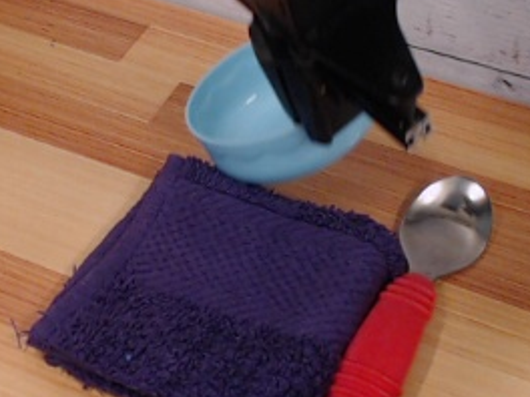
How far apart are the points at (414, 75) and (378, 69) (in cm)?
1.1
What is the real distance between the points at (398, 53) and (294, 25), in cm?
3.2
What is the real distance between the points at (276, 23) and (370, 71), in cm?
3.6
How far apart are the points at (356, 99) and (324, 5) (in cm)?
3.9
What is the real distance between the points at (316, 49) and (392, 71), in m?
0.025
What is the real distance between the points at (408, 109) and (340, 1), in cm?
3.8
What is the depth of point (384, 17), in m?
0.367
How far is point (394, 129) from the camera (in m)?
0.376
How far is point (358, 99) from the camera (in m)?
0.386
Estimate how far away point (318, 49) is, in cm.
36.9
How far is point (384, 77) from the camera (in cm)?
35.7
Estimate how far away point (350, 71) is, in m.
0.362
